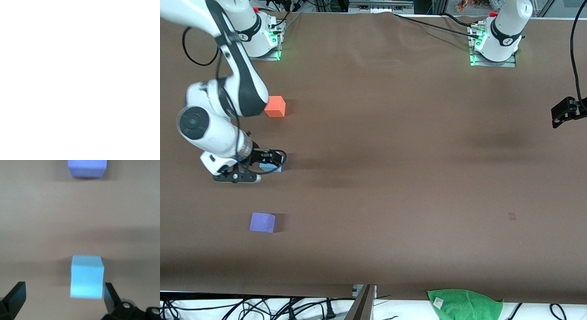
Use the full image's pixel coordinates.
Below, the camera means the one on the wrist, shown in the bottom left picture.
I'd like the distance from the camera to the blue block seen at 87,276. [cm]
It's 24 centimeters away.
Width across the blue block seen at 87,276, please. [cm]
Just about 6 centimeters.
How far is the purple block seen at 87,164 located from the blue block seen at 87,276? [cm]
18 centimeters or so.
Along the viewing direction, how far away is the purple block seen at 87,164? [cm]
I'd estimate 21 centimeters.
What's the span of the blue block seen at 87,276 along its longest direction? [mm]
I'd put the blue block seen at 87,276 at 85 millimeters.
